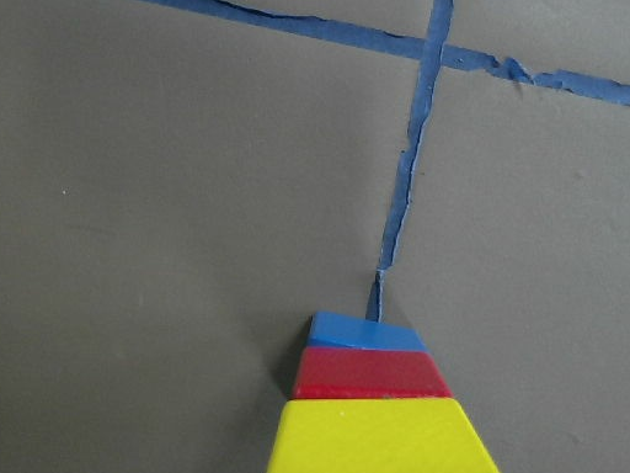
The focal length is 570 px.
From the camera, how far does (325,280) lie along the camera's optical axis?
0.896 feet

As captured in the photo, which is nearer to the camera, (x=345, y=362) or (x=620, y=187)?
(x=345, y=362)

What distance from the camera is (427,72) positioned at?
0.265 m

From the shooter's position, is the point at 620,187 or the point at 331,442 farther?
the point at 620,187

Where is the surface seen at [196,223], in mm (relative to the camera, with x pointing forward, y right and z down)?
(273, -56, -6)

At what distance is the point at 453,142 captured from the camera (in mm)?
267

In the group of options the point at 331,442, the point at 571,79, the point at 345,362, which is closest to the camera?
the point at 331,442

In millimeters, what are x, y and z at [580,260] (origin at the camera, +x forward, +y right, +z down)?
(270, 127, 12)

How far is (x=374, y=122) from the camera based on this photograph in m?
0.267

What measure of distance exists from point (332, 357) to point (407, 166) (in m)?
0.104

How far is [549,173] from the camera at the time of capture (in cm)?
26.7

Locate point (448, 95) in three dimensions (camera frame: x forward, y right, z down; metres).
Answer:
(0.266, 0.063, -0.066)

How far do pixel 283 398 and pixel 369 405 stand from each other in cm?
12.7

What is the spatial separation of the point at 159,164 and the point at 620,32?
226 millimetres

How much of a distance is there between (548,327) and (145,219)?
0.651ft

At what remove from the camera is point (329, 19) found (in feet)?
0.868

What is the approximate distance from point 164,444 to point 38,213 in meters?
0.124

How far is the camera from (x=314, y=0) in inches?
10.39

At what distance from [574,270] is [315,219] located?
4.96 inches

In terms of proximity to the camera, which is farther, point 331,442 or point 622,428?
point 622,428

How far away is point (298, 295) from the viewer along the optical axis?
27.4 centimetres

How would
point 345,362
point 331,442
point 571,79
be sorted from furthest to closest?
1. point 571,79
2. point 345,362
3. point 331,442

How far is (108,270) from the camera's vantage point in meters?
0.275
